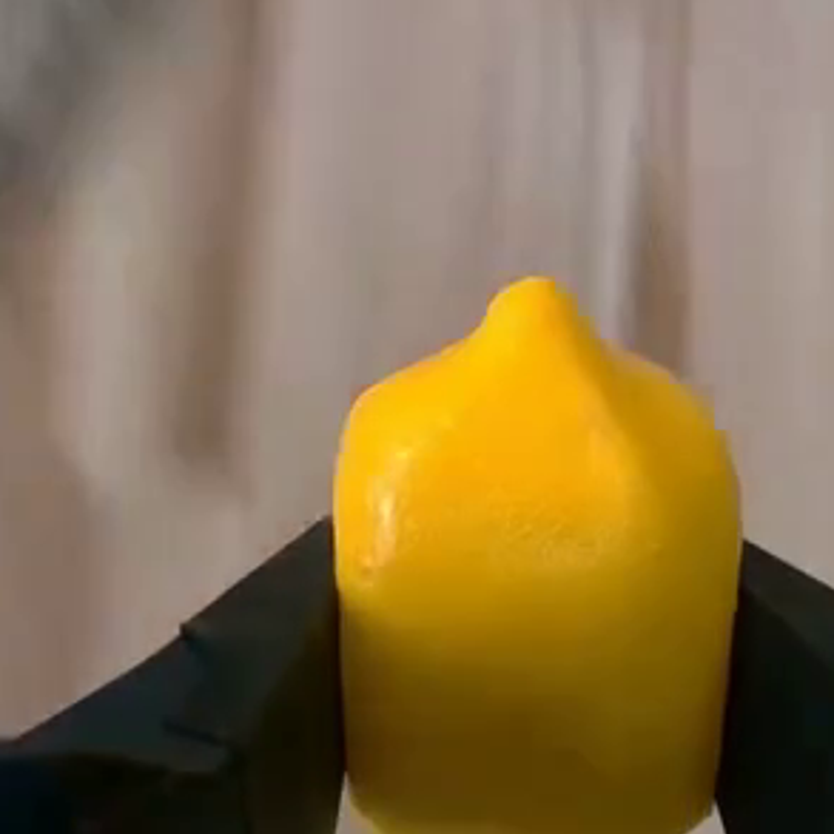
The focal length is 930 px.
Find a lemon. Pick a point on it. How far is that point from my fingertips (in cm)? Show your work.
Where the fingertips would meet: pixel (533, 564), depth ≈ 11.0 cm
Lemon: pixel (533, 471), depth ≈ 8.1 cm
Forward = object depth − fingertip depth = 8.1 − 11.0 = -2.9 cm
Right of the fingertips ≈ -0.3 cm
Down from the fingertips ≈ -1.3 cm
Straight-line distance = √(forward² + right² + down²) = √((-2.9)² + (-0.3)² + (-1.3)²) = 3.2 cm
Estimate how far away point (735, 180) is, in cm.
23.2
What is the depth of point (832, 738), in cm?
6.9
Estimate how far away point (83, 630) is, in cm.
24.0
